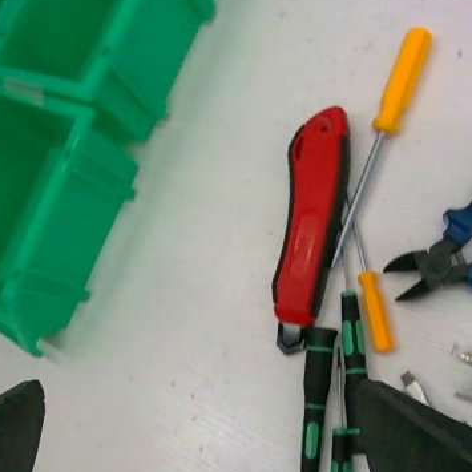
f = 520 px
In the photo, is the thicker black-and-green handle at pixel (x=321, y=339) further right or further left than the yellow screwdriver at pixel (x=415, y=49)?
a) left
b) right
a) left

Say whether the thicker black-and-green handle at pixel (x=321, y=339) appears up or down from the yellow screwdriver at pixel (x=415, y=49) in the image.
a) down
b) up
a) down

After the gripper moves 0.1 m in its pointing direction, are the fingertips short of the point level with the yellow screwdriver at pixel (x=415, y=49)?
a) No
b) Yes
b) Yes

